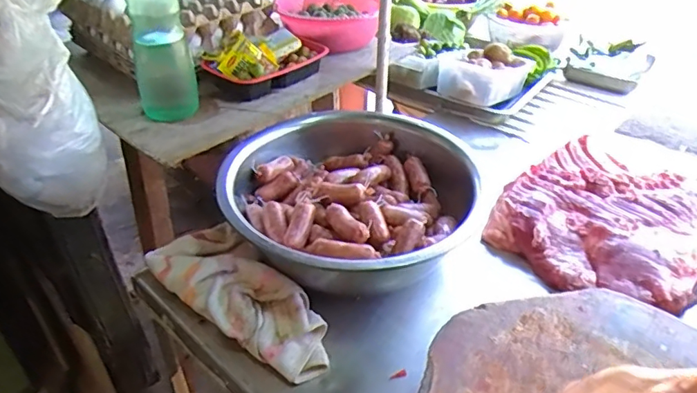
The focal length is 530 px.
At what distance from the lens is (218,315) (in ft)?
2.201

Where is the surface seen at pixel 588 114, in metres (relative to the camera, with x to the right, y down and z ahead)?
(0.564, -0.192, 1.246)

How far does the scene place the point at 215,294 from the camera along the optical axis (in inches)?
26.88

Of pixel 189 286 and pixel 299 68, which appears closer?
pixel 189 286

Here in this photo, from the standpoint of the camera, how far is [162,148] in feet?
2.628

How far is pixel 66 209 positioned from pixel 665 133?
2643 millimetres

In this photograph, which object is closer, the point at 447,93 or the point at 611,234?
the point at 611,234

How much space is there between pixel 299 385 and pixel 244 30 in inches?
26.20

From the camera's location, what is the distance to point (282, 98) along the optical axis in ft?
2.994

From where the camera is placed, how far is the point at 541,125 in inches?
45.95

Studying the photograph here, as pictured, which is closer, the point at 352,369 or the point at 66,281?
the point at 352,369

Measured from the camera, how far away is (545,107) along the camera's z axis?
1227mm

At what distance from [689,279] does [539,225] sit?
20.2 centimetres

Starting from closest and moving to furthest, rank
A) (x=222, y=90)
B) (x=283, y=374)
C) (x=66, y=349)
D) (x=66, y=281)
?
(x=283, y=374), (x=222, y=90), (x=66, y=281), (x=66, y=349)

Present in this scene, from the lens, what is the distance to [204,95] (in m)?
0.897

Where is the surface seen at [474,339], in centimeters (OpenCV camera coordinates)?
(13.2, 15.0, 55.8)

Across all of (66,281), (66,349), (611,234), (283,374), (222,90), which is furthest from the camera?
(66,349)

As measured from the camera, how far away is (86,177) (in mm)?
827

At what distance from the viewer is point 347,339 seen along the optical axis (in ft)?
2.249

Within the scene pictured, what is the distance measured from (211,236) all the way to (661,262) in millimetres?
634

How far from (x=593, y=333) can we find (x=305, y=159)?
51.0cm

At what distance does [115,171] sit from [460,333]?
1.618 meters

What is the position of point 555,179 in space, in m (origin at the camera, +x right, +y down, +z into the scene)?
(0.341, -0.028, 0.873)
